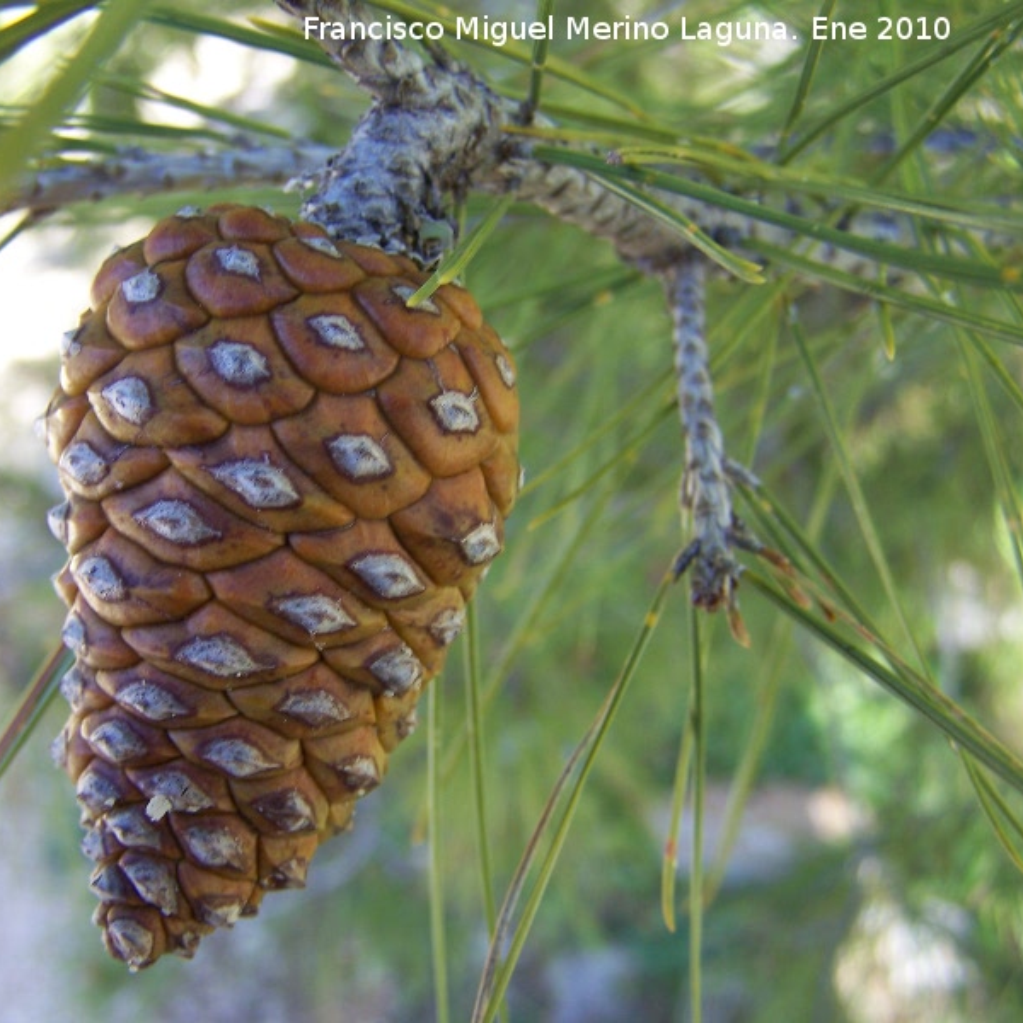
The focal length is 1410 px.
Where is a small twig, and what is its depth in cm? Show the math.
Position in the image: (703, 447)
Edge pixels: (686, 256), (716, 607)
Span in the image = sqrt((716 - 686)^2 + (607 - 256)^2) = 352 px
True span: about 5.0 cm
Distance = focal length * true span / span in the image = 1410 * 5.0 / 352 = 20.0 cm
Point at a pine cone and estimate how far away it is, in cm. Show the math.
Position in the image: (261, 549)
Edge pixels: (179, 953), (323, 232)
Span in the image = sqrt((323 - 179)^2 + (953 - 232)^2) = 735 px
True span: about 8.9 cm
Distance = focal length * true span / span in the image = 1410 * 8.9 / 735 = 17.1 cm
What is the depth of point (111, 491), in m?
0.172
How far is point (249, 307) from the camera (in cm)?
16.9
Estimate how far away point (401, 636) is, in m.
0.176
